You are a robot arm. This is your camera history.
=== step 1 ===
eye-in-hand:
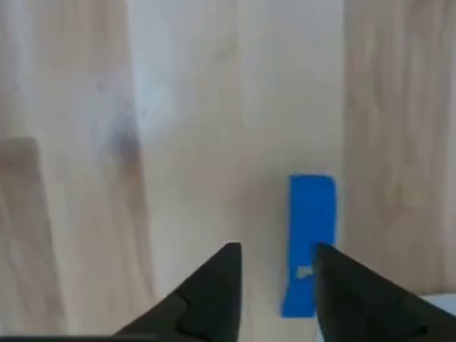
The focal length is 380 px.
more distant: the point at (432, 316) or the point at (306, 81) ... the point at (306, 81)
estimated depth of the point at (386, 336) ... 6 cm
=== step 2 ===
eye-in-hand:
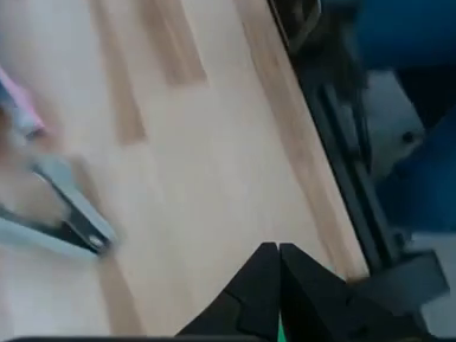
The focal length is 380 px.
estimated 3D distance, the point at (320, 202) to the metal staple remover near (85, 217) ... 13 cm
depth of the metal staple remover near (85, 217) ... 19 cm
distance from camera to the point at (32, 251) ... 20 cm
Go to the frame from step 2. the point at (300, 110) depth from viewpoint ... 24 cm
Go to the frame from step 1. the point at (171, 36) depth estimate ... 16 cm
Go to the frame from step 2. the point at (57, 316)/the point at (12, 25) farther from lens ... the point at (12, 25)
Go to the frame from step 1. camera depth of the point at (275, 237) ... 17 cm
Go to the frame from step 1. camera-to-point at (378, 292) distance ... 7 cm
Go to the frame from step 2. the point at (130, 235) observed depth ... 20 cm
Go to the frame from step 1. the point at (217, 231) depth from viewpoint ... 17 cm
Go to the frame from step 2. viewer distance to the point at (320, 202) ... 22 cm
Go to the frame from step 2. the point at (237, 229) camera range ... 21 cm
